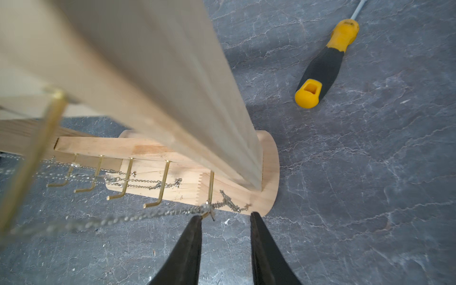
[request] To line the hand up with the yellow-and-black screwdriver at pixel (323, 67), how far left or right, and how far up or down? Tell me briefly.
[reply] 4.2 inches right and 2.9 inches up, roughly.
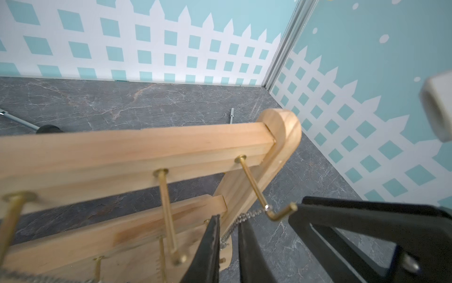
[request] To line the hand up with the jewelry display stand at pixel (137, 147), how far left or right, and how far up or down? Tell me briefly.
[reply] 1.4 inches left and 2.3 inches up, roughly.
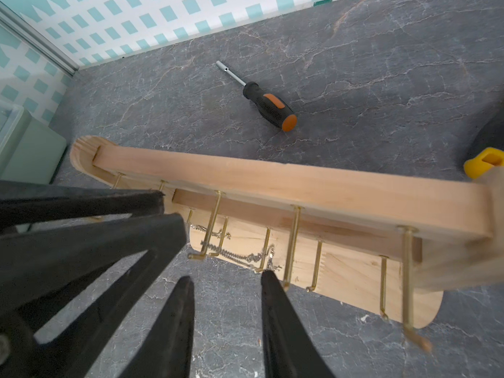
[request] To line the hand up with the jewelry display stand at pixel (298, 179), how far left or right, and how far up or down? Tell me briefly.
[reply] 1.2 inches right and 1.2 inches up, roughly.
